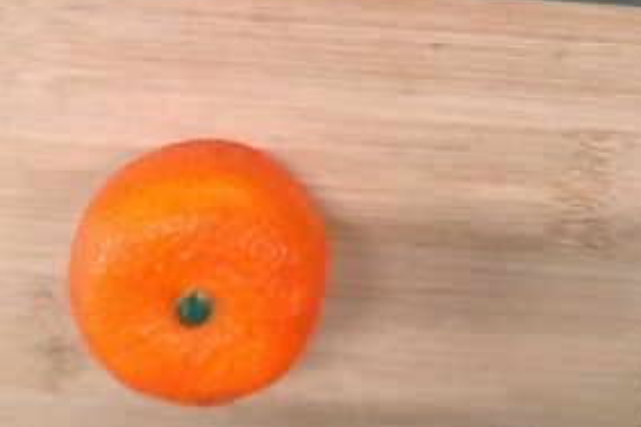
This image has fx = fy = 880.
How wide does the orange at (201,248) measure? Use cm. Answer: 6
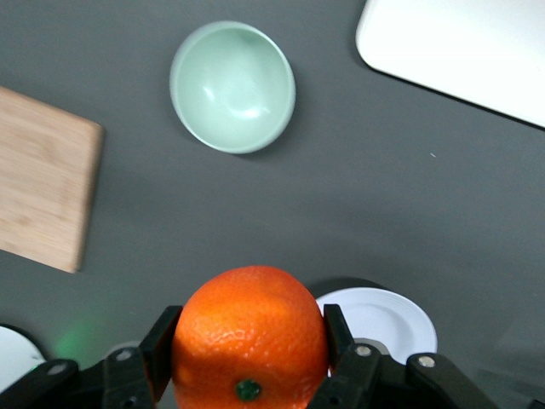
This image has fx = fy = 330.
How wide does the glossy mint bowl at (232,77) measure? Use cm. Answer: 14
